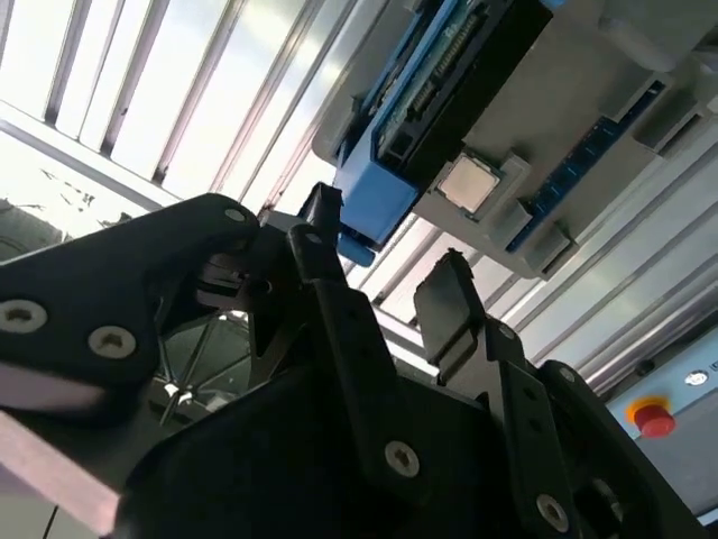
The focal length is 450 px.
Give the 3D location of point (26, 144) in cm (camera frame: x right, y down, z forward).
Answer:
(-23.9, -8.9, 31.8)

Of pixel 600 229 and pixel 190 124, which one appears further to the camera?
pixel 600 229

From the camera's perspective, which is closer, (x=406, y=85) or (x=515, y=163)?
(x=406, y=85)

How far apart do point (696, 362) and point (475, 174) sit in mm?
256

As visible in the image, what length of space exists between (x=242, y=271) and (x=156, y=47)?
255 millimetres

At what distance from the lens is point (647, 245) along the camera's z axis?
349 millimetres

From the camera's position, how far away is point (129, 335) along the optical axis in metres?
0.066

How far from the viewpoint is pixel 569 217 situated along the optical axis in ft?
1.082

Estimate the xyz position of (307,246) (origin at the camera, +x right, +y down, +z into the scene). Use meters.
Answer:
(-0.012, -0.005, 0.108)

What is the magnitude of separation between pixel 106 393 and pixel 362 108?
0.832ft

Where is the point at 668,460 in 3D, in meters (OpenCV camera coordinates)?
(0.311, 0.193, 0.439)

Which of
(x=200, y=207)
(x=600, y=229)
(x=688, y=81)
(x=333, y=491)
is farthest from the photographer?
(x=600, y=229)

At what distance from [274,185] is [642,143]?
0.835 feet

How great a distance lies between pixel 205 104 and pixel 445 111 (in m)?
0.210

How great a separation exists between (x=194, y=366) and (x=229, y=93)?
3.769ft

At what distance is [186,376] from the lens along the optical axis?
3.974ft

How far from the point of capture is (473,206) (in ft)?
1.031

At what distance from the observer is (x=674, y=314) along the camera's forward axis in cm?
38.4

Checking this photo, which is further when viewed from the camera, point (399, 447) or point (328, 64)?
point (328, 64)

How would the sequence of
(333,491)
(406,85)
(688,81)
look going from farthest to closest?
(688,81) → (406,85) → (333,491)

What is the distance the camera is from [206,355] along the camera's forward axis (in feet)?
4.503

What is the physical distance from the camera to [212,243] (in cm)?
9.4

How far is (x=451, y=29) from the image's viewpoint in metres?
0.154
